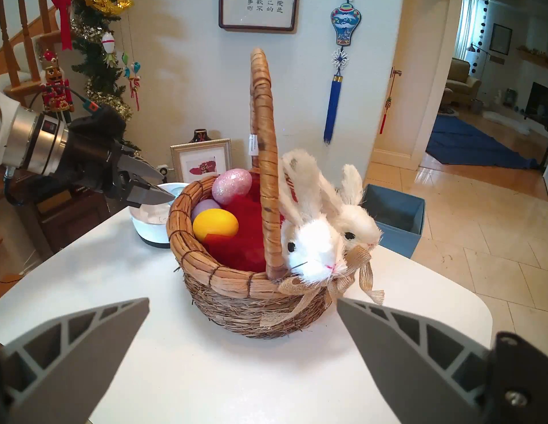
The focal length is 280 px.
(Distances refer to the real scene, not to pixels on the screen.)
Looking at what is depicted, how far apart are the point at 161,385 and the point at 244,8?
57.92 inches

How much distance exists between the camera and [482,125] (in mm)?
4414

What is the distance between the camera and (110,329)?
7.4 centimetres

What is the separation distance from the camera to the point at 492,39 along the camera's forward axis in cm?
466.0

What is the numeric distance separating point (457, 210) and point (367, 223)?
2.32 metres

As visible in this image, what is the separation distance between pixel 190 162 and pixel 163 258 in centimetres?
109.5

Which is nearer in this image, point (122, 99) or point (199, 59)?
point (122, 99)

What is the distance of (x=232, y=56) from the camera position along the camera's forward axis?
1341 millimetres

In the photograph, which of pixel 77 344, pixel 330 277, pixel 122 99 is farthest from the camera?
pixel 122 99

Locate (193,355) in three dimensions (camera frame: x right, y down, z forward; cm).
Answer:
(-9.1, 16.5, 29.8)

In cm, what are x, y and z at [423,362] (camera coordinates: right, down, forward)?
(3.8, 3.7, 6.5)

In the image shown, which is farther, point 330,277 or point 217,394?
point 217,394

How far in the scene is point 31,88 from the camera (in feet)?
3.12

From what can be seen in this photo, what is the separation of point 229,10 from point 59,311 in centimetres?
139.7

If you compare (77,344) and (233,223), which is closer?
(77,344)

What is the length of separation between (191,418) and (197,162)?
52.59 inches

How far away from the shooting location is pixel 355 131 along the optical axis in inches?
57.59

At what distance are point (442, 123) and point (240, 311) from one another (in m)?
4.83

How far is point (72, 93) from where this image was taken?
3.270ft

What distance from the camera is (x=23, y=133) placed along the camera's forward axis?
0.26m

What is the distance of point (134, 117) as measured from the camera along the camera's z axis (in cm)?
140.5

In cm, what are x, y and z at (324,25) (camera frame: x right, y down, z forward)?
(24.0, -85.8, 123.8)

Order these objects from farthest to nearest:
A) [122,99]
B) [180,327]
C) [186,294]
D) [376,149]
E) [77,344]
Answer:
[376,149] → [122,99] → [186,294] → [180,327] → [77,344]
